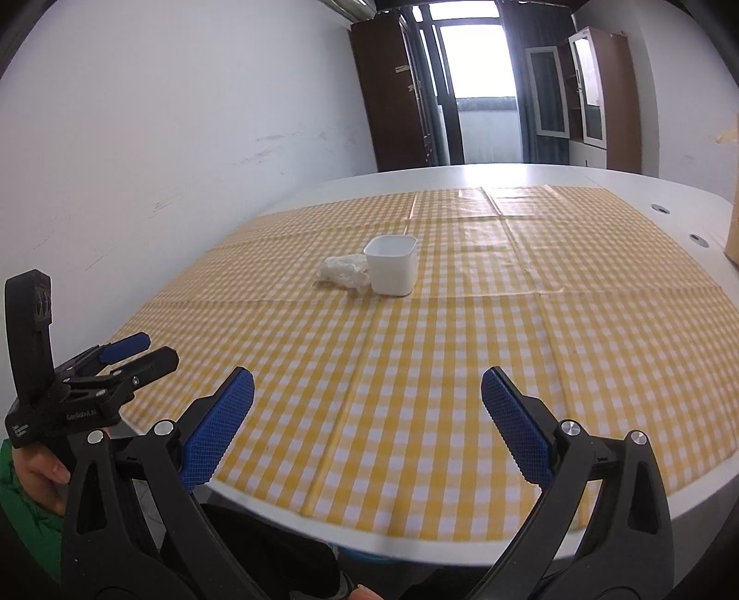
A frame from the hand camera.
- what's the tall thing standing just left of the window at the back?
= It's a dark brown cabinet.
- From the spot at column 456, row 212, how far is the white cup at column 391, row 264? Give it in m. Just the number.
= 0.315
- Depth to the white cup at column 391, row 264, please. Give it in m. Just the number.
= 0.335
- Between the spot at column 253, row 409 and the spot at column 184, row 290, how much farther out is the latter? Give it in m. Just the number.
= 0.295
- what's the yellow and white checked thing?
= a tablecloth
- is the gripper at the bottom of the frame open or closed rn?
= It's open, with a wide gap between the two jaws.
